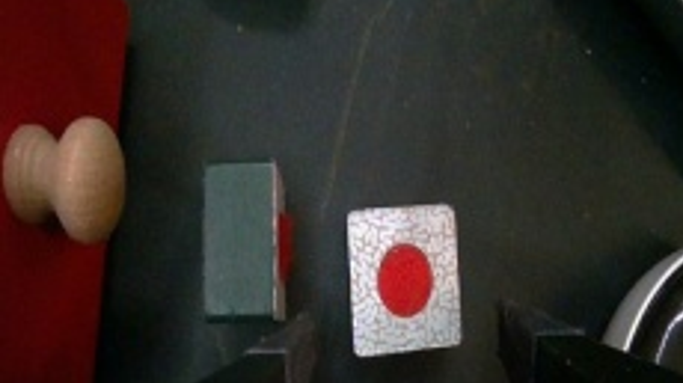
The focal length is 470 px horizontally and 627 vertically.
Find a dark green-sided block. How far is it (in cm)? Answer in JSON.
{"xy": [244, 236], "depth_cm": 14.3}
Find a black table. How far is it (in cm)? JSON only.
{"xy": [565, 141], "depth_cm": 19.0}
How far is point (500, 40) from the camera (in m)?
0.190
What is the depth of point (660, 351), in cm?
15.1
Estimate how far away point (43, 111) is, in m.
0.119
